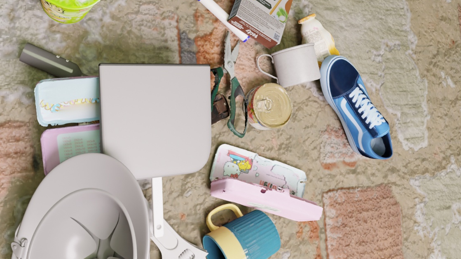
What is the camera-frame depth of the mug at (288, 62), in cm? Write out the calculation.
Edge pixels: (259, 70), (316, 56)
Actual size across the view ≈ 11.2 cm
Apparent size = √((316 - 259)² + (70 - 56)²) = 59 px
Focal length ≈ 380 px
Distance from the camera = focal length · actual size / apparent size = 380 · 11.2 / 59 = 72.1 cm
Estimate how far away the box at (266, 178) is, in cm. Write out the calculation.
Edge pixels: (209, 175), (322, 208)
Actual size across the view ≈ 21.0 cm
Apparent size = √((322 - 209)² + (208 - 175)²) = 118 px
Distance from the camera = focal length · actual size / apparent size = 380 · 21.0 / 118 = 67.6 cm
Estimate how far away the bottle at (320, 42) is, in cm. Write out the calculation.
Edge pixels: (308, 15), (338, 55)
Actual size across the view ≈ 10.0 cm
Apparent size = √((338 - 308)² + (55 - 15)²) = 50 px
Distance from the camera = focal length · actual size / apparent size = 380 · 10.0 / 50 = 76.0 cm
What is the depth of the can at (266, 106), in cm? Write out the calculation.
Edge pixels: (269, 83), (269, 129)
Actual size across the view ≈ 8.7 cm
Apparent size = 129 - 83 = 46 px
Distance from the camera = focal length · actual size / apparent size = 380 · 8.7 / 46 = 71.9 cm
